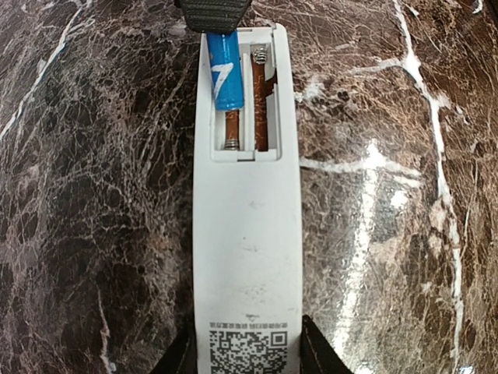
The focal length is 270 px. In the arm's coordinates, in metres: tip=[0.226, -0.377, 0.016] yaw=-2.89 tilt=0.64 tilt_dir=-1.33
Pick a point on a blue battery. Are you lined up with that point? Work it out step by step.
Blue battery: pixel (222, 46)
Spot straight below the gripper: (248, 329)
Offset right in the picture ≈ -0.007 m
Offset up in the picture ≈ 0.094 m
Picture right, in the arm's axes = (cos(yaw), sin(yaw)) = (cos(-2.89), sin(-2.89)) = (-0.969, -0.249)
Picture up, in the arm's axes = (-sin(yaw), cos(yaw)) = (0.249, -0.969)
Move = offset right × picture right + offset up × picture up = -0.007 × (-0.969, -0.249) + 0.094 × (0.249, -0.969) = (0.030, -0.089) m
Target = tip + move = (0.226, -0.377) + (0.030, -0.089) = (0.256, -0.466) m
Length of the move = √(0.030² + (-0.089)²) = 0.094 m
Lined up (within 0.02 m)? 0.094 ≥ 0.02, so no
